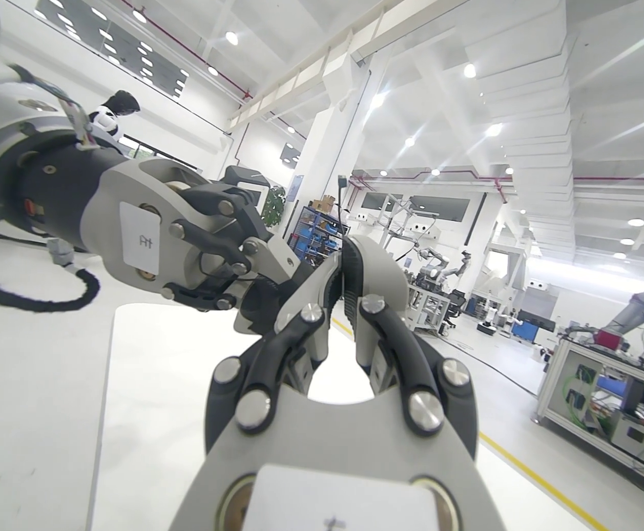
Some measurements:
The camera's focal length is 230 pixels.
Estimate, in the real 3D scene, the distance from the surface at (x=585, y=287) to the surface at (x=435, y=320). Round it.
4.9 m
Quick one: depth of the surface at (x=435, y=320)? Round it.
4.3 m
How far are the surface at (x=169, y=495) and the surface at (x=294, y=96) from each other? Round it.
6.9 m
Find how much deeper the surface at (x=294, y=96) is than the surface at (x=304, y=38) in this image. Round it.
0.8 m
So how far away from us is the surface at (x=585, y=287) in this picture? Round it.
5.5 m
Find out if the surface at (x=169, y=495) is farther than 0.4 m from the camera
Write 1 for yes and 0 for no.
0
For the surface at (x=521, y=170) and the surface at (x=112, y=259), whose distance to the camera is larger?
the surface at (x=521, y=170)
